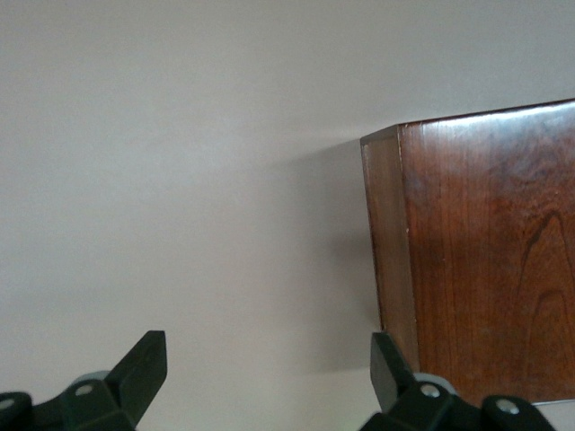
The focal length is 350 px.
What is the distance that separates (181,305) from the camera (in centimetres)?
62.0

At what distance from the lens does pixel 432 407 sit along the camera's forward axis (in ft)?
0.32

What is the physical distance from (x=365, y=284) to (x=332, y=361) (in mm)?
156

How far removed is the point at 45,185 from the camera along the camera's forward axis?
0.59 m

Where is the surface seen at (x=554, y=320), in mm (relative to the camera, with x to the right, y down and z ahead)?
(299, 114, 390)

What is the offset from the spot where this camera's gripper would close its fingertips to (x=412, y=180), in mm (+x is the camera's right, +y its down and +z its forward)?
(140, -104, 205)

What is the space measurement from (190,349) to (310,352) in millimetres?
219

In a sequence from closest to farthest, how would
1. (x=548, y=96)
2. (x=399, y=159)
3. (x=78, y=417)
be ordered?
(x=78, y=417) < (x=399, y=159) < (x=548, y=96)

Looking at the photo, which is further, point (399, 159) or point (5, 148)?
point (5, 148)

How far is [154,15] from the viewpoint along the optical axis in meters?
0.55

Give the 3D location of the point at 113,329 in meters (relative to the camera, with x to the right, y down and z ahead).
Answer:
(-0.321, 0.201, 0.629)

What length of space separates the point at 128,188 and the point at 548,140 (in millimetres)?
592

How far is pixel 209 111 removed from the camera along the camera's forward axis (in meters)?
0.57

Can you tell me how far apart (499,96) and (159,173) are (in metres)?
0.57

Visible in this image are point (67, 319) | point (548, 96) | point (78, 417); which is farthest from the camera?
point (67, 319)

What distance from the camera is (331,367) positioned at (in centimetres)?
63.3

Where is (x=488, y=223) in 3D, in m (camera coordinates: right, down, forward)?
(0.214, 0.004, 0.375)

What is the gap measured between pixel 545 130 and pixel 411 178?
5.78 inches

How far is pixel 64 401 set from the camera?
0.10 metres

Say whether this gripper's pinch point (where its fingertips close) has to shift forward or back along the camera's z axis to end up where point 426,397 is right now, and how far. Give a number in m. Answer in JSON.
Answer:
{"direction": "back", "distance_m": 0.060}

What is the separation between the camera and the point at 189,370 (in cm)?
63.9

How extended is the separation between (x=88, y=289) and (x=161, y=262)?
5.67 inches

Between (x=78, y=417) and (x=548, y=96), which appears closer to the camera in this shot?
(x=78, y=417)

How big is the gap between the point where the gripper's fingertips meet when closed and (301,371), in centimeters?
51.9

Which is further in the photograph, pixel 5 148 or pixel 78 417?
pixel 5 148

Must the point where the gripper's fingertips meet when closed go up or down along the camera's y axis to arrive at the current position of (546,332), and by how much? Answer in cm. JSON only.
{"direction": "down", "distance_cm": 6.7}

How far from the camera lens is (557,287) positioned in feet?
1.26
